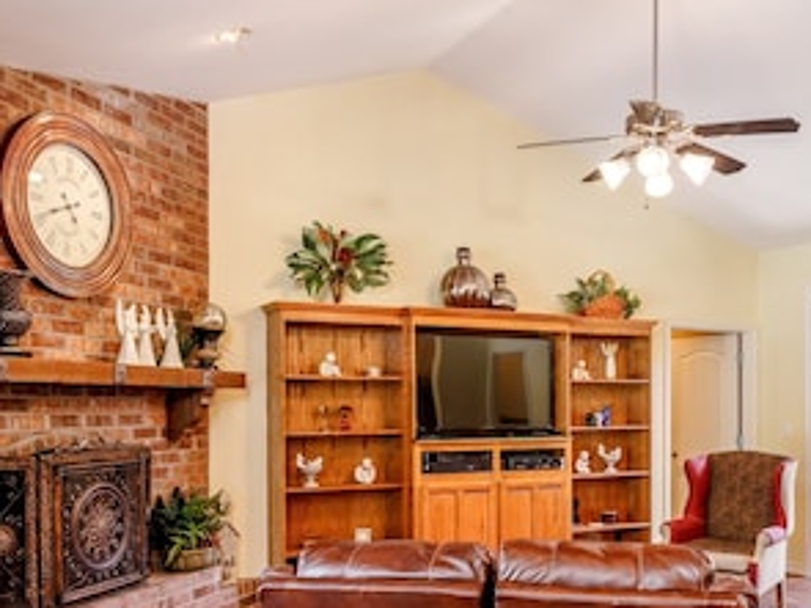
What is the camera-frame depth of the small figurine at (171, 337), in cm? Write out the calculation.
Opposite edges: (166, 307), (171, 368)
Physical size across the line of sight: about 33.8 cm
Size in pixels = sqrt((171 - 166)^2 + (368 - 307)^2) = 61 px
Focal length: about 900 px
Depth = focal length * physical size / size in pixels = 900 * 33.8 / 61 = 498.7 cm
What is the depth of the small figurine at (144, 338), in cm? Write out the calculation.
Opposite edges: (140, 304), (147, 366)
Physical size across the line of sight: about 32.8 cm
Size in pixels = sqrt((147 - 140)^2 + (366 - 304)^2) = 62 px
Depth = focal length * physical size / size in pixels = 900 * 32.8 / 62 = 476.1 cm
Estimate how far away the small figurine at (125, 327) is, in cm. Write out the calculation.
Opposite edges: (124, 300), (126, 365)
Physical size across the line of sight: about 33.6 cm
Size in pixels = sqrt((126 - 124)^2 + (365 - 300)^2) = 65 px
Depth = focal length * physical size / size in pixels = 900 * 33.6 / 65 = 465.2 cm
